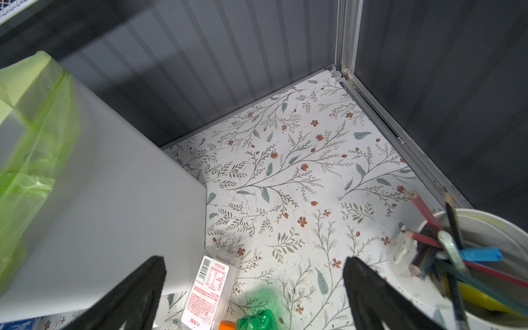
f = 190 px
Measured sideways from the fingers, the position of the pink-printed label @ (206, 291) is seven centimetres left.
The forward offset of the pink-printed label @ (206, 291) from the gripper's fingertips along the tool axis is twelve centimetres.
